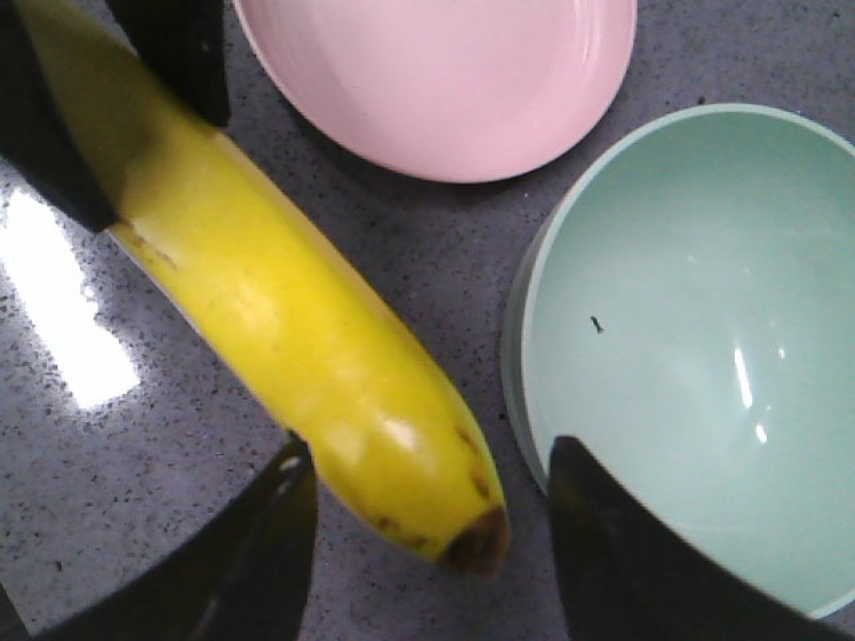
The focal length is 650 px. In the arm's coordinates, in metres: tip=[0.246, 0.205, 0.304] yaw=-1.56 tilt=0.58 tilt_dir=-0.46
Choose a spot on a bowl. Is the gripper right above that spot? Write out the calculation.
Bowl: pixel (696, 333)
Going straight down, the gripper lands at: (405, 473)
Offset right in the picture ≈ 0.194 m
Offset up in the picture ≈ 0.047 m
Picture right, in the arm's axes = (cos(yaw), sin(yaw)) = (cos(-1.56), sin(-1.56)) = (0.011, -1.000)
Picture up, in the arm's axes = (-sin(yaw), cos(yaw)) = (1.000, 0.011)
Move = offset right * picture right + offset up * picture up = 0.194 * (0.011, -1.000) + 0.047 * (1.000, 0.011) = (0.049, -0.193) m
Goal = tip + move = (0.246, 0.205) + (0.049, -0.193) = (0.295, 0.012) m
Distance to move = sqrt(0.049^2 + (-0.193)^2) = 0.199 m
Lined up (within 0.02 m)? 0.199 >= 0.02, so no
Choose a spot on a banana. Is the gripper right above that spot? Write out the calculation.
Banana: pixel (281, 293)
Going straight down, the gripper lands at: (405, 473)
Offset right in the picture ≈ -0.026 m
Offset up in the picture ≈ 0.040 m
Picture right, in the arm's axes = (cos(yaw), sin(yaw)) = (cos(-1.56), sin(-1.56)) = (0.011, -1.000)
Picture up, in the arm's axes = (-sin(yaw), cos(yaw)) = (1.000, 0.011)
Move = offset right * picture right + offset up * picture up = -0.026 * (0.011, -1.000) + 0.040 * (1.000, 0.011) = (0.040, 0.026) m
Goal = tip + move = (0.246, 0.205) + (0.040, 0.026) = (0.286, 0.231) m
Distance to move = sqrt(0.040^2 + 0.026^2) = 0.048 m
Lined up (within 0.02 m)? 0.048 >= 0.02, so no
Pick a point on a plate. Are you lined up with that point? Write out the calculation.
Plate: pixel (441, 67)
Going straight down, the gripper lands at: (405, 473)
Offset right in the picture ≈ 0.060 m
Offset up in the picture ≈ 0.177 m
Picture right, in the arm's axes = (cos(yaw), sin(yaw)) = (cos(-1.56), sin(-1.56)) = (0.011, -1.000)
Picture up, in the arm's axes = (-sin(yaw), cos(yaw)) = (1.000, 0.011)
Move = offset right * picture right + offset up * picture up = 0.060 * (0.011, -1.000) + 0.177 * (1.000, 0.011) = (0.178, -0.058) m
Goal = tip + move = (0.246, 0.205) + (0.178, -0.058) = (0.424, 0.147) m
Distance to move = sqrt(0.178^2 + (-0.058)^2) = 0.187 m
Lined up (within 0.02 m)? 0.187 >= 0.02, so no
